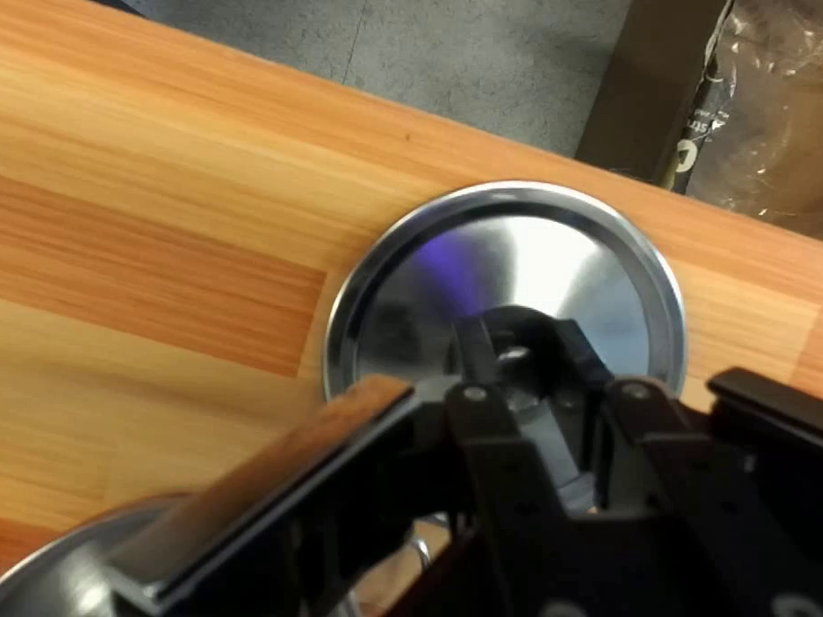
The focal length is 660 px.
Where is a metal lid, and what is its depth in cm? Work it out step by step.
Pixel: (508, 258)
Endpoints: (341, 288), (677, 286)
Size in pixels = √((677 - 341)² + (288 - 286)²) = 336 px
True size ≈ 8.9 cm
Distance from the camera = focal length · true size / size in pixels = 660 · 8.9 / 336 = 17.5 cm
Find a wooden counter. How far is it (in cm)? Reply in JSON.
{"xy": [44, 194], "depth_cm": 16.5}
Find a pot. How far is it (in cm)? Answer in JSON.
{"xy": [62, 568], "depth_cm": 16.9}
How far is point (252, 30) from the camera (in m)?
0.704
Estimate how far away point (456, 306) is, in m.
0.175
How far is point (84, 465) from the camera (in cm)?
18.0
